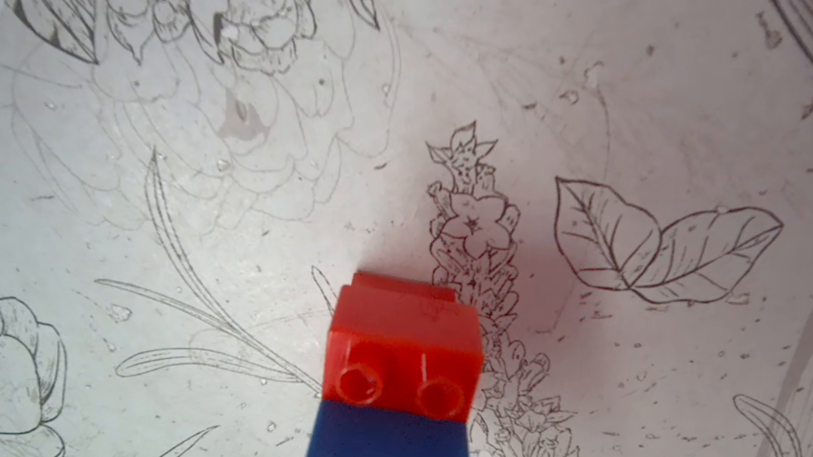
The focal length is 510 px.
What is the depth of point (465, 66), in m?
0.13
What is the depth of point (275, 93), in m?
0.14
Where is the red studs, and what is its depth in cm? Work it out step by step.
Position in the image: (403, 350)
Edge pixels: (329, 334), (482, 362)
Size in the image = √((482 - 329)² + (362 - 334)²) = 156 px
True size ≈ 3.2 cm
Depth = focal length · true size / size in the image = 510 · 3.2 / 156 = 10.5 cm
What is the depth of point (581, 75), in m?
0.13
